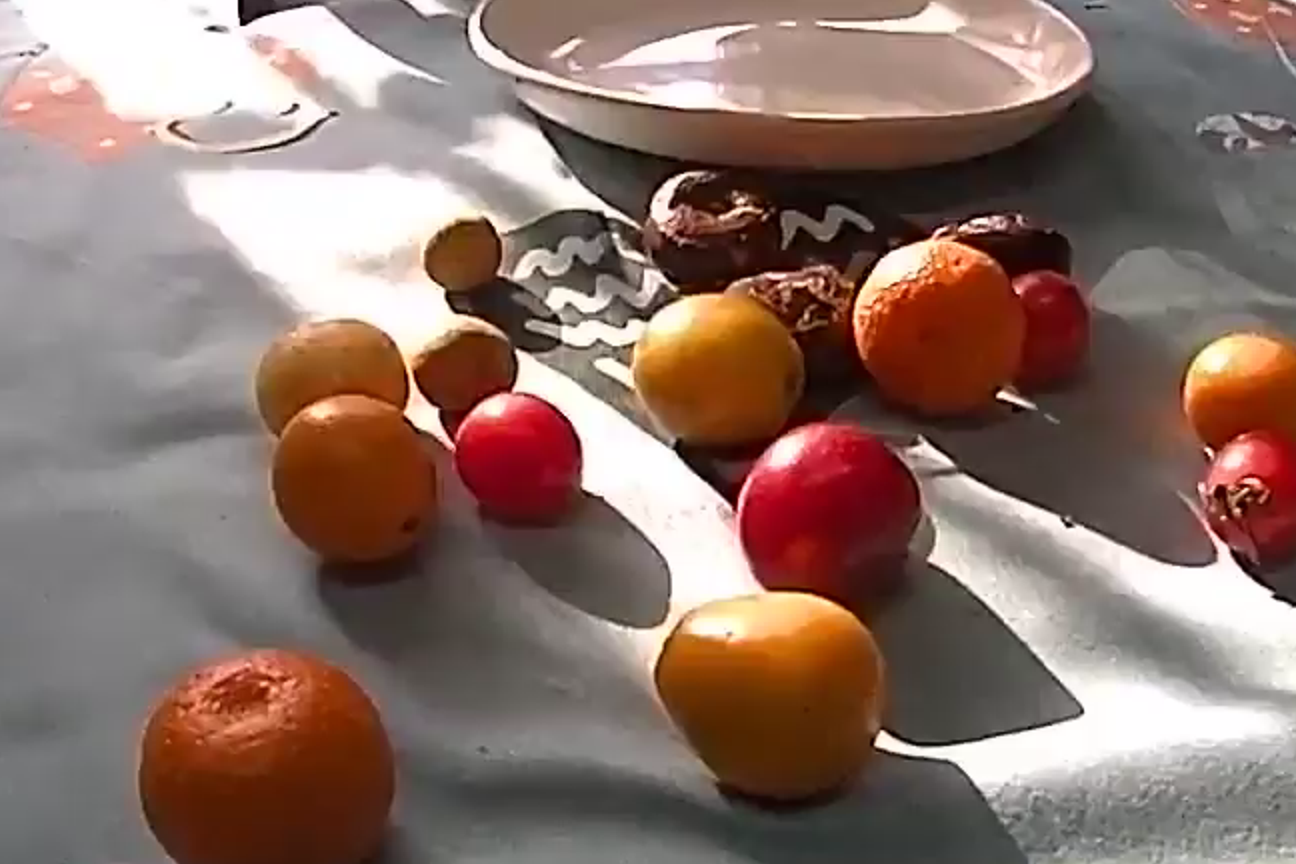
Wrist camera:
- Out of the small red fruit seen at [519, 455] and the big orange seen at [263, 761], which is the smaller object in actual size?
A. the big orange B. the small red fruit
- B
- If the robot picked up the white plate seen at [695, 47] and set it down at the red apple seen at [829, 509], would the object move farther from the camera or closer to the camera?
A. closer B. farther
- A
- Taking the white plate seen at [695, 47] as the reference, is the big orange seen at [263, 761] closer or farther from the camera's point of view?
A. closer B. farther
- A
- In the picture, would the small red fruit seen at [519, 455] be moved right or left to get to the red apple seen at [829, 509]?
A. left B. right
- B
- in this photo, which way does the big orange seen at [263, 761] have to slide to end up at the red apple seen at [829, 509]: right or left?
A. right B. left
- A
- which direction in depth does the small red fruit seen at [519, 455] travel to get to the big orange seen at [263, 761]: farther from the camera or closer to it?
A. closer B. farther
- A
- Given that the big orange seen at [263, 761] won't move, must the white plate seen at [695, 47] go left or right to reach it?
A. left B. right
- A
